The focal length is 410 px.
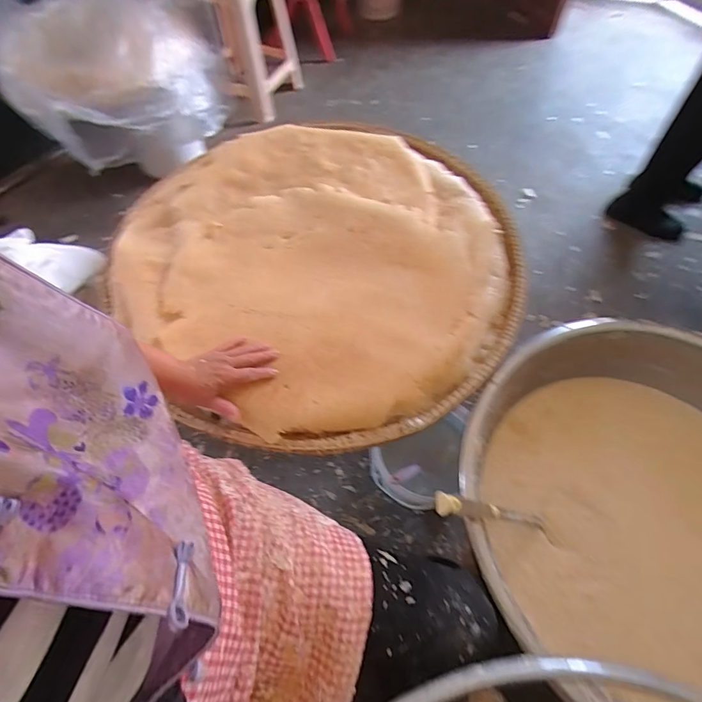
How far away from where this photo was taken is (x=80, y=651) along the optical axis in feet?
0.70

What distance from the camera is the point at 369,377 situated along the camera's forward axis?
0.63 m

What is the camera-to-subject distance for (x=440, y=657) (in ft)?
1.43

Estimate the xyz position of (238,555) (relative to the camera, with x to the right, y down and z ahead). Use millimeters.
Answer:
(-119, 217, 435)

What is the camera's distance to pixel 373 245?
30.49 inches

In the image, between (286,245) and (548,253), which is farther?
(548,253)

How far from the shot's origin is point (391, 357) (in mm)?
652

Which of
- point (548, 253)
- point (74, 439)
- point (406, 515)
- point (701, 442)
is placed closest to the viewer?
point (74, 439)

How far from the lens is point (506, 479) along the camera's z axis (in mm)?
697

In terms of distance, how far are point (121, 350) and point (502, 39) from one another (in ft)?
7.35

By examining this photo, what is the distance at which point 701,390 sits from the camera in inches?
27.17

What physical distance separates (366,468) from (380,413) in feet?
1.50

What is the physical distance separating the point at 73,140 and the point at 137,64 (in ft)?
1.08

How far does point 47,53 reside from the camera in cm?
137.5

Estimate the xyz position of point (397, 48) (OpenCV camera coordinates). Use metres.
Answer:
(0.247, -1.588, 2.158)

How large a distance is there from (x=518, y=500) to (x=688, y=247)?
1104 millimetres

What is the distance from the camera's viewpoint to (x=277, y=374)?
0.63 meters

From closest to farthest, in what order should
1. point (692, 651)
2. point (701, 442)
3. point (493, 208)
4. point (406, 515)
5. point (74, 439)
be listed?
point (74, 439)
point (692, 651)
point (701, 442)
point (493, 208)
point (406, 515)

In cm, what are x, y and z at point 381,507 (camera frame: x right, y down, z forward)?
(7.1, 36.6, 96.2)

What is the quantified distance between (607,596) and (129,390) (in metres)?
0.72

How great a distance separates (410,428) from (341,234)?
0.40 metres

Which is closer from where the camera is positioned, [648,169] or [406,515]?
[406,515]
